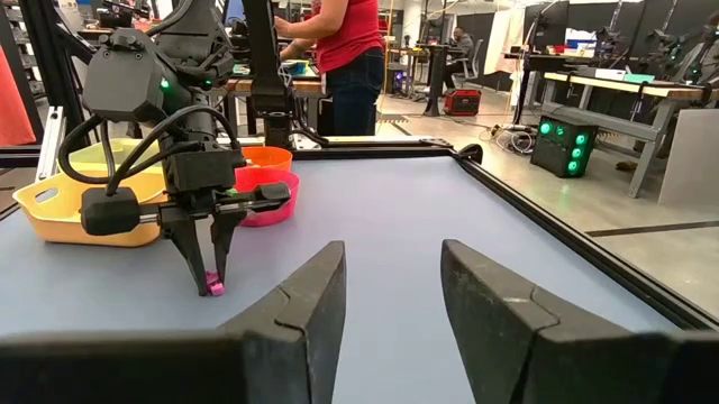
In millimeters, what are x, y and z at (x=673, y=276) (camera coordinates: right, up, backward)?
(1589, -367, -1806)

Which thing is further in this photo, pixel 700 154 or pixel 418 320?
pixel 700 154

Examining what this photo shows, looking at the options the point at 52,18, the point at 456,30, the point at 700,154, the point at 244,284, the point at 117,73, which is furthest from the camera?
the point at 456,30

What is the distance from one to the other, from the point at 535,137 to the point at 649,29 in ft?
4.104

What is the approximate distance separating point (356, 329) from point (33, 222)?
38.2 cm

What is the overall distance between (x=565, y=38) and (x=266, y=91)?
365.6cm

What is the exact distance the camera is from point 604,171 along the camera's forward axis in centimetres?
324.3

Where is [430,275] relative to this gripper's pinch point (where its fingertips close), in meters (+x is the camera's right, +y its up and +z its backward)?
(0.071, -0.059, -0.284)

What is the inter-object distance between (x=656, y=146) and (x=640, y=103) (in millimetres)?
428

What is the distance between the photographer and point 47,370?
36mm

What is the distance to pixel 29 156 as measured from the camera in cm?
66.0

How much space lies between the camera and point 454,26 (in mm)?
4619

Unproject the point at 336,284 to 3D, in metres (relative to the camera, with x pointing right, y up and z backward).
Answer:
(-0.004, -0.019, -0.085)

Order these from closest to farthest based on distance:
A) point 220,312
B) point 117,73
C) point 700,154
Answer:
point 117,73 < point 220,312 < point 700,154

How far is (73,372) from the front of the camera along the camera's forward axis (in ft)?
0.119

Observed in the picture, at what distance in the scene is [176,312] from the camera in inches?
12.75

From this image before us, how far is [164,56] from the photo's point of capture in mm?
322

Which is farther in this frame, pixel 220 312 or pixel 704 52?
pixel 704 52

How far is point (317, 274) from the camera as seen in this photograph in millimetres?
83

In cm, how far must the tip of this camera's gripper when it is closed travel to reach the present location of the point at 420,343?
22.2

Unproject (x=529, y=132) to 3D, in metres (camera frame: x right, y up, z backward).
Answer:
(1.752, 0.704, -3.653)

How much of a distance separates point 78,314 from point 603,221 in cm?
273.0

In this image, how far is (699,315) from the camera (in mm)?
333

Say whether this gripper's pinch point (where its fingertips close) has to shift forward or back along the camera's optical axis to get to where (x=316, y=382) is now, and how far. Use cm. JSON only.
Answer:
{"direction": "back", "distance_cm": 4.0}

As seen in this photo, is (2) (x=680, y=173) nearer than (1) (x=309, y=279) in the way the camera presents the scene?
No

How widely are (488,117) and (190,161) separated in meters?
4.985

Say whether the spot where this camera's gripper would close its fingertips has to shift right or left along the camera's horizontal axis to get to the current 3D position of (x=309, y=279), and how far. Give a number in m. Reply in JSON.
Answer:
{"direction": "left", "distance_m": 0.020}
